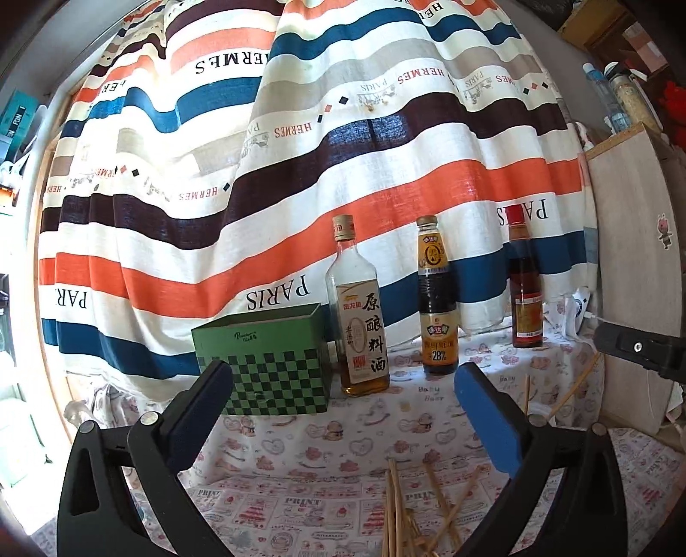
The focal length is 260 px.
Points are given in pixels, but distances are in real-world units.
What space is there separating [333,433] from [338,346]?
0.13 metres

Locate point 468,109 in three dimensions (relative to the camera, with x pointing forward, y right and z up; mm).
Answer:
(389, 250, 348)

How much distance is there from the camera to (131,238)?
1.120 feet

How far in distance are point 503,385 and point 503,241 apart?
25.0 cm

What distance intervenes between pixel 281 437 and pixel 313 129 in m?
0.51

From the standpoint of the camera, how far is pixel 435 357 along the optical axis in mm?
374

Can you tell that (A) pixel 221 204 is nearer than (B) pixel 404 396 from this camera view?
No

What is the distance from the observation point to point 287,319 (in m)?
0.31

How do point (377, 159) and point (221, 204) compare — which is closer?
point (377, 159)

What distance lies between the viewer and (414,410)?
33.7cm

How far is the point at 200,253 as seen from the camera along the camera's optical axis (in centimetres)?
42.6

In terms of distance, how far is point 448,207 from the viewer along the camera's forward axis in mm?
356

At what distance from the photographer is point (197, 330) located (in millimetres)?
316

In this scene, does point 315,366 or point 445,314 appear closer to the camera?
point 315,366

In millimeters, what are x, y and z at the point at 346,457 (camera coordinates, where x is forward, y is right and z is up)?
(335, 8, -258)

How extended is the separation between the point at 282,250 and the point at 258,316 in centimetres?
12.2

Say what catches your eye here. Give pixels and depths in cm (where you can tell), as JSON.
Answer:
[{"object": "wooden cabinet", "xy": [634, 257]}, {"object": "clear cooking-wine bottle", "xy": [360, 325]}, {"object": "red-capped bottle", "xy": [525, 291], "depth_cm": 37.7}, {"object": "green checkered box", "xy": [265, 365], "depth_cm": 31.6}, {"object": "striped curtain", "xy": [299, 171], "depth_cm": 41.6}, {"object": "dark sauce bottle", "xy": [437, 308], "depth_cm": 37.0}]

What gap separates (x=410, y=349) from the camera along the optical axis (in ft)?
1.48
